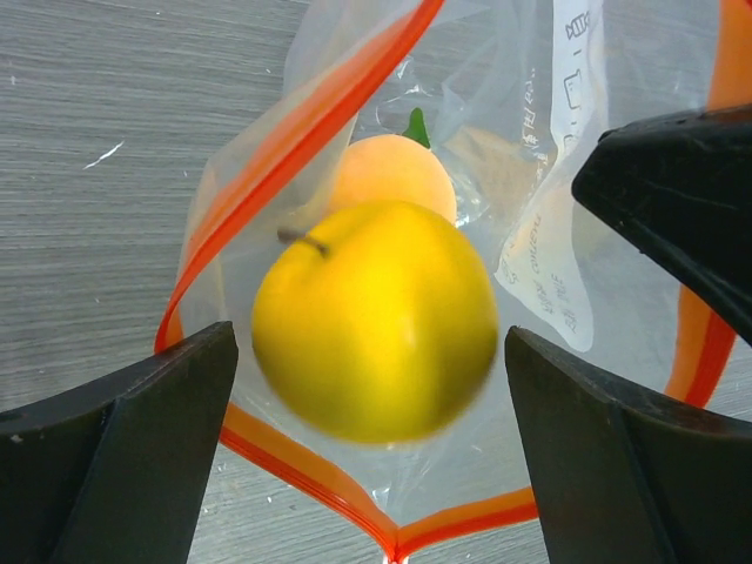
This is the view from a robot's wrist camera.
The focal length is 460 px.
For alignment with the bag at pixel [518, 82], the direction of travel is right.
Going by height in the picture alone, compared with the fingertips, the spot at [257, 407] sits lower.
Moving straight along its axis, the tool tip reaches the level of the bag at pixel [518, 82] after 28cm.
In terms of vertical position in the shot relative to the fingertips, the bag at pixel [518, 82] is further up.
